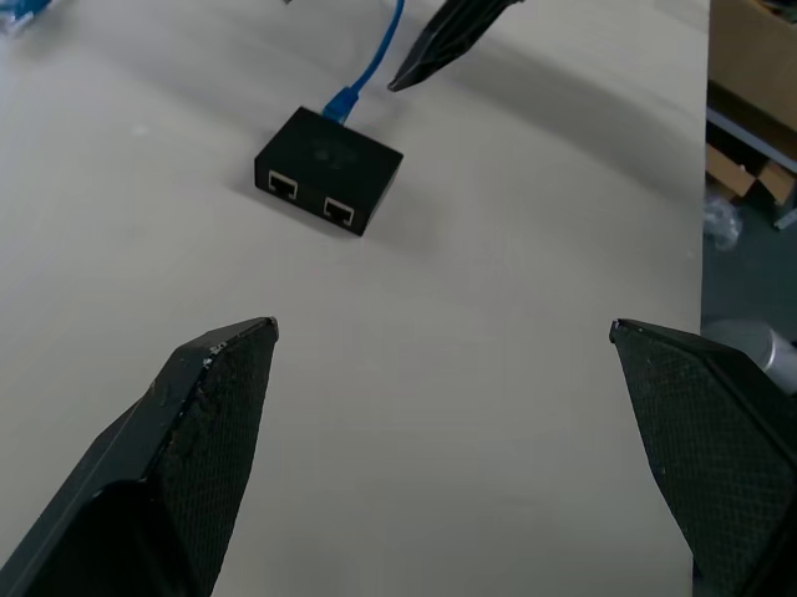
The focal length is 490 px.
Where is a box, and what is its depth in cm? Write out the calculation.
Position in the image: (330, 168)
Endpoints: (269, 142), (383, 196)
Size in pixels = √((383 - 269)² + (196 - 142)²) = 126 px
True size ≈ 5.1 cm
Distance from the camera = focal length · true size / size in pixels = 490 · 5.1 / 126 = 19.8 cm
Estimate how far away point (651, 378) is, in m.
0.086
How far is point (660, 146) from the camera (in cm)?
30.6
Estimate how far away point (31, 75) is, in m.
0.195
